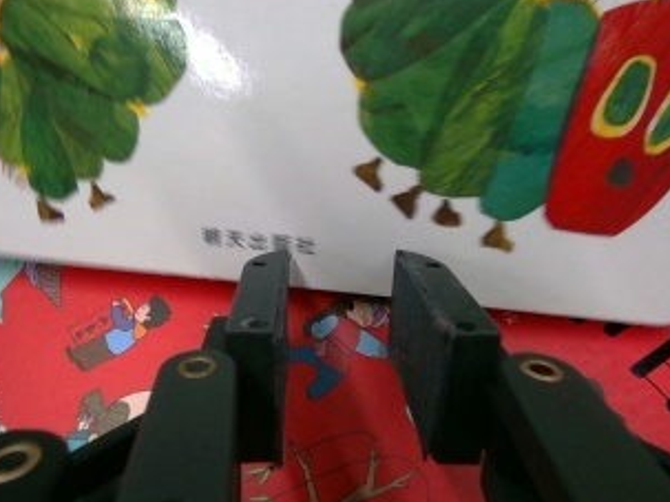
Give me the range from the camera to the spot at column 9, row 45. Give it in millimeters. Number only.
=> 101
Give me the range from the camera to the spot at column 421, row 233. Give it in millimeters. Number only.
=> 94
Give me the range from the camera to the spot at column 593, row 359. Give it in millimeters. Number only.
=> 108
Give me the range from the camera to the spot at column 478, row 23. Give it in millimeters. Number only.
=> 86
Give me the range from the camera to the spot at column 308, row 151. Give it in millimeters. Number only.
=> 90
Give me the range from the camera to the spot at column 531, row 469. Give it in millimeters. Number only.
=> 52
